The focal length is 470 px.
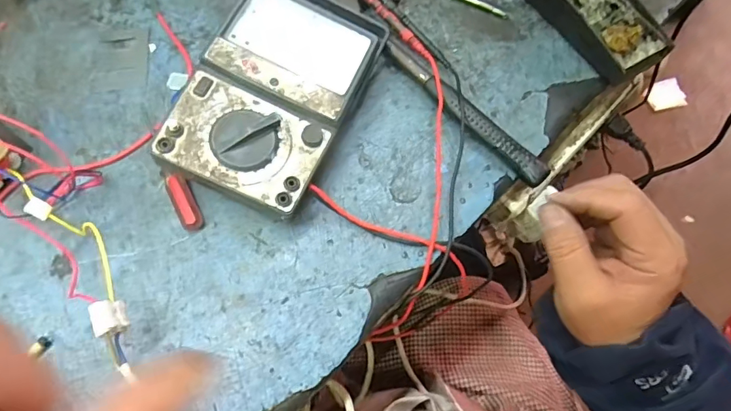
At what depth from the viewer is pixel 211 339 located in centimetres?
32.7

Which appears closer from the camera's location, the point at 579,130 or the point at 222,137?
the point at 222,137

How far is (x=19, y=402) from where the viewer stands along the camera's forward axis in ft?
0.338

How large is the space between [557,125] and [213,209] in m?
0.301

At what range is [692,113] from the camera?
1.386m

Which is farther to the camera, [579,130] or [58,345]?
[579,130]

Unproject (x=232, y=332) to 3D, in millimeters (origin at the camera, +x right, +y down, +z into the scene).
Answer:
(-92, 87, 329)

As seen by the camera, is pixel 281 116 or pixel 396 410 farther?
pixel 396 410

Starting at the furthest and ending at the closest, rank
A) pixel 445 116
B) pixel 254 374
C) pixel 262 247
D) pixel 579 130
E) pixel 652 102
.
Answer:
pixel 652 102, pixel 579 130, pixel 445 116, pixel 262 247, pixel 254 374

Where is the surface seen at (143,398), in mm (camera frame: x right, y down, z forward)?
(-49, 42, 106)

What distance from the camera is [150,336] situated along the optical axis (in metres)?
0.326

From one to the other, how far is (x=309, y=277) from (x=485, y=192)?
0.509ft

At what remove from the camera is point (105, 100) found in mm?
397

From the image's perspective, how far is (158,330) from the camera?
328mm

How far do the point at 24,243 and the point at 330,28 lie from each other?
0.279 meters

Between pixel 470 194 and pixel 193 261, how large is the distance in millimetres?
218

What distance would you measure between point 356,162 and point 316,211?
0.177 ft

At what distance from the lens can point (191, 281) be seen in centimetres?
34.2

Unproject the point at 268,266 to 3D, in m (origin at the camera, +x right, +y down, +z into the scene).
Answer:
(-0.071, 0.045, 0.347)

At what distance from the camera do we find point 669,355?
28.7 cm

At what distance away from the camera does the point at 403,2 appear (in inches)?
17.71

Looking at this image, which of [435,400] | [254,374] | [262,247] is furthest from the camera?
[435,400]

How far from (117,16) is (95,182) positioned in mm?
172
